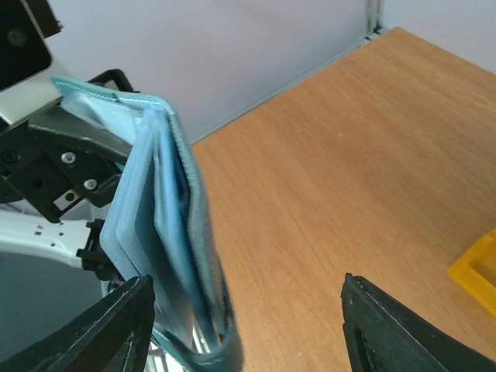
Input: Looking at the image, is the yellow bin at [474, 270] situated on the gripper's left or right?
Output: right
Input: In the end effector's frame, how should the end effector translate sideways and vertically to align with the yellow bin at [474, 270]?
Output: right by 28.6 centimeters, down by 19.2 centimeters
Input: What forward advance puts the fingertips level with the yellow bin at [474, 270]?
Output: 22.6 centimeters
